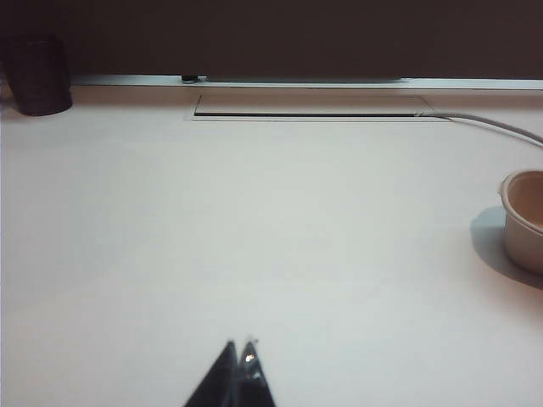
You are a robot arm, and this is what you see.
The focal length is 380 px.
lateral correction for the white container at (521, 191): right
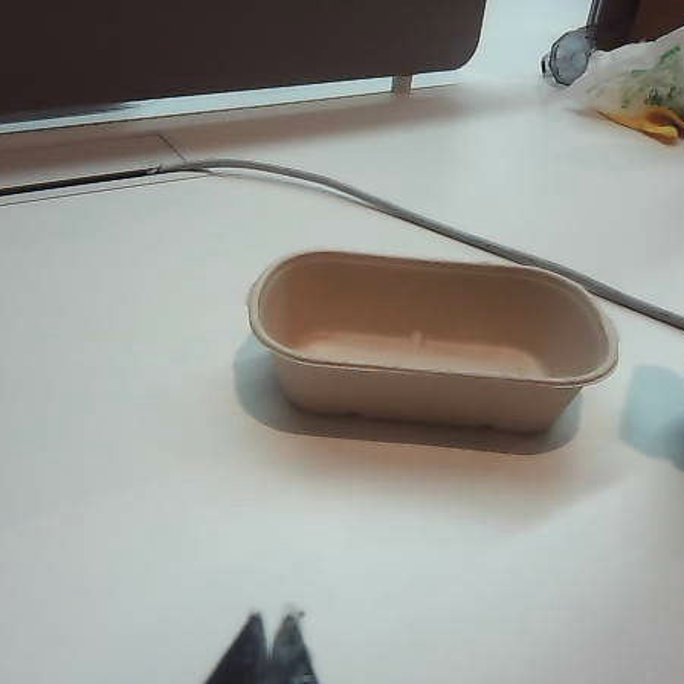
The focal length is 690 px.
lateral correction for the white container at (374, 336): right
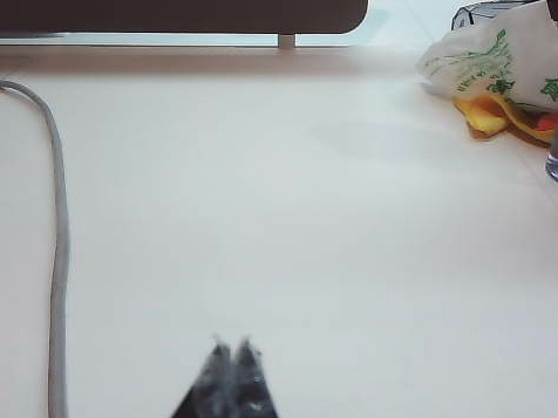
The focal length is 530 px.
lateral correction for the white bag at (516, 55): right
